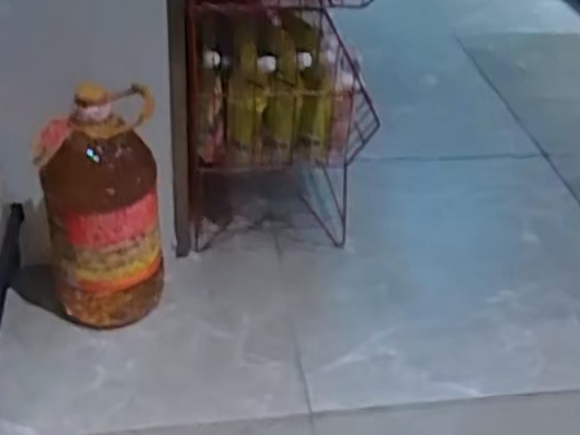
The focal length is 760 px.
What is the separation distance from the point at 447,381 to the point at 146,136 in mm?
534

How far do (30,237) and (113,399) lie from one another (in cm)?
28.0

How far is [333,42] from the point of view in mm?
1076

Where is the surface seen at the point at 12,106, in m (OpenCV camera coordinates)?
(-0.436, -0.174, 1.198)

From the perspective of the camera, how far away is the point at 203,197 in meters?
1.25

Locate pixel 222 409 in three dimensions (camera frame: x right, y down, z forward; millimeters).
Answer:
(-89, 253, 999)

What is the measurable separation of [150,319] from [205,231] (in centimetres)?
23.5

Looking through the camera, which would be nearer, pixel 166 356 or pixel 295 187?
pixel 166 356

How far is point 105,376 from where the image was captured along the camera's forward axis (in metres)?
1.04

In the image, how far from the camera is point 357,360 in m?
1.09

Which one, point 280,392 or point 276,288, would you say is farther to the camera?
point 276,288

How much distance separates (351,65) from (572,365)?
0.55m

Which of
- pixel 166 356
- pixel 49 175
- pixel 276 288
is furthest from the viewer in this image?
pixel 276 288

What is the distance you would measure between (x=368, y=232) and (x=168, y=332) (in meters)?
0.39

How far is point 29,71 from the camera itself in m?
1.18

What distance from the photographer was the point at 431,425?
1.00 metres

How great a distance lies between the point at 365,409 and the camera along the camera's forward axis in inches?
39.89

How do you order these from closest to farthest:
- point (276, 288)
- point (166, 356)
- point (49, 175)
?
point (49, 175) → point (166, 356) → point (276, 288)

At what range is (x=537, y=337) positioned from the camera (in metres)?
1.14

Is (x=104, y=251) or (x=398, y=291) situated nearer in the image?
(x=104, y=251)

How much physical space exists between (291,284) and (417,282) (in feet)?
0.68

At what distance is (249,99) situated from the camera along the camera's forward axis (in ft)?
3.71

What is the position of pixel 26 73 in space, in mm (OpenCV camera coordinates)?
(-409, -224, 1184)
